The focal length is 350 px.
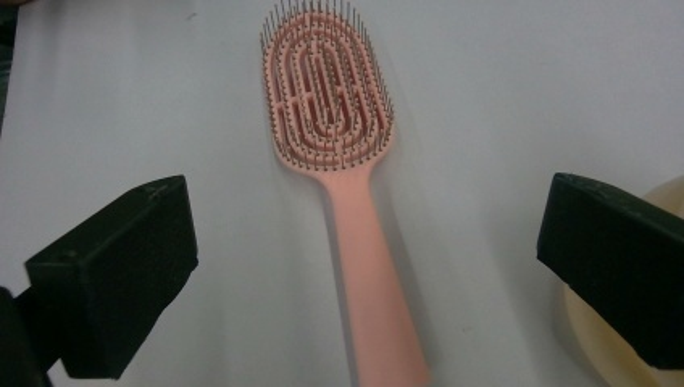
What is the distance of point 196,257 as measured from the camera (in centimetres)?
8.7

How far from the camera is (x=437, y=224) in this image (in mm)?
195

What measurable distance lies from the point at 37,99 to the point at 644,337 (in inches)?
12.69

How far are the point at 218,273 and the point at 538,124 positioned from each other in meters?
0.21

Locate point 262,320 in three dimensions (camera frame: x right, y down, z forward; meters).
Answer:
(-0.040, 0.065, 0.178)

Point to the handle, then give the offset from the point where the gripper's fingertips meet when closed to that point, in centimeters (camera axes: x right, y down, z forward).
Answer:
(367, 266), offset (0.3, 2.7, 4.9)

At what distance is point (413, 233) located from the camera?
19.4 centimetres

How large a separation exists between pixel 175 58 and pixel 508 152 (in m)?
0.23

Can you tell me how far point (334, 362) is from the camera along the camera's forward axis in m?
0.17

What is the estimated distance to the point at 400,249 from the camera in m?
0.19

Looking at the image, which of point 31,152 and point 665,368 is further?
point 31,152

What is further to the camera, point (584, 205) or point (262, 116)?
point (262, 116)

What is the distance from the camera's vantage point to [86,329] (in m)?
0.06

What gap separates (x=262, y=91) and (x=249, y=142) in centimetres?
3.9

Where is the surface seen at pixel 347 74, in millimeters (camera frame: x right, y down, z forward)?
(4, -74, 219)

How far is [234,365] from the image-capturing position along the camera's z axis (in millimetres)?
171

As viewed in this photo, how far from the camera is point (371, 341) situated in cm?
14.8

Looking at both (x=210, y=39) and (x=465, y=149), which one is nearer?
(x=465, y=149)
